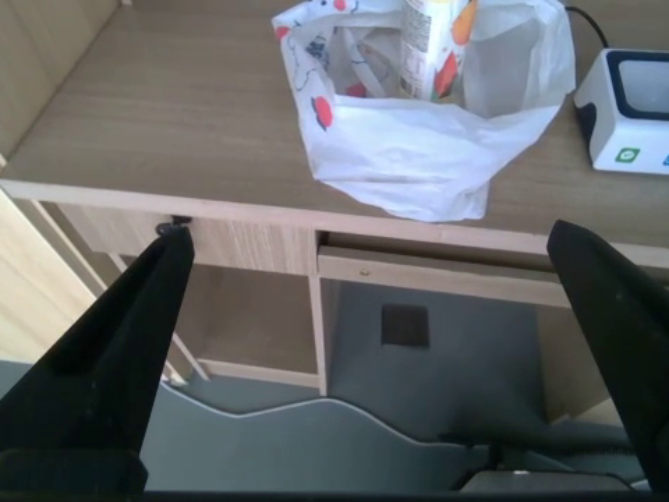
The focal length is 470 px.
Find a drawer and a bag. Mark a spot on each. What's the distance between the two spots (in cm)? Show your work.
Drawer: at (237, 244), depth ≈ 52.8 cm
Bag: at (411, 154), depth ≈ 38.4 cm
Difference in the image plane ≈ 18.4 cm
Depth difference = 52.8 - 38.4 = 14.4 cm
Straight-line distance = √(difference in the image plane² + depth difference²) = √(18.4² + 14.4²) = 23.4 cm
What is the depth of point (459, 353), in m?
1.098
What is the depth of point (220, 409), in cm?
104.2
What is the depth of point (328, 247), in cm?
52.5
